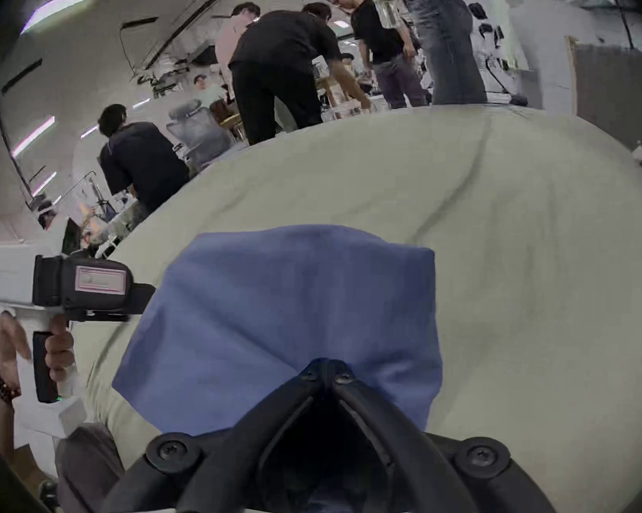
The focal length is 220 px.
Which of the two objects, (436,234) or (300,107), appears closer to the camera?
(436,234)

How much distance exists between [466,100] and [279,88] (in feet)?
2.810

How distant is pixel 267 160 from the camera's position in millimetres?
612

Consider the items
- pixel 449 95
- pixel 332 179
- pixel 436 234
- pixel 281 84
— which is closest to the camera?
pixel 436 234

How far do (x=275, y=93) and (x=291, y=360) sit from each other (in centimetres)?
123.0

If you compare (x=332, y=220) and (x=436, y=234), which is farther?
(x=332, y=220)

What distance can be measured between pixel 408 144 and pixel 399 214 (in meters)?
0.239

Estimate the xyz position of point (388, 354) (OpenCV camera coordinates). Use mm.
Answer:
(33, 48, 98)

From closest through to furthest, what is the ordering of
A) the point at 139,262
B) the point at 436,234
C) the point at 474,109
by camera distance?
1. the point at 436,234
2. the point at 139,262
3. the point at 474,109

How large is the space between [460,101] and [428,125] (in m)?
0.432

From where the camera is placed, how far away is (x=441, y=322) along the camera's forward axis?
0.404ft

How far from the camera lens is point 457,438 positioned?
0.236 feet

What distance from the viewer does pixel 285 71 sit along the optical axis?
2.768 ft

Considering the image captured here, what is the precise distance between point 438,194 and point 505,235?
9.3cm

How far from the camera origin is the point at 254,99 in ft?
3.113

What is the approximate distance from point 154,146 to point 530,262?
1.523 meters

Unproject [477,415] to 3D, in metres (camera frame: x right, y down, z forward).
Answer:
(0.080, 0.083, 0.076)

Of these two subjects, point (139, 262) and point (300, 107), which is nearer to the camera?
point (139, 262)

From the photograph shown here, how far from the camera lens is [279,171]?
465 mm

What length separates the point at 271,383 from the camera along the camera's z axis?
0.108 m

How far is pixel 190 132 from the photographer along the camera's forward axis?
1.723 m

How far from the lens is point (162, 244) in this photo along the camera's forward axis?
0.426 meters

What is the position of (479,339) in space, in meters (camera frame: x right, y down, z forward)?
(0.095, 0.050, 0.105)
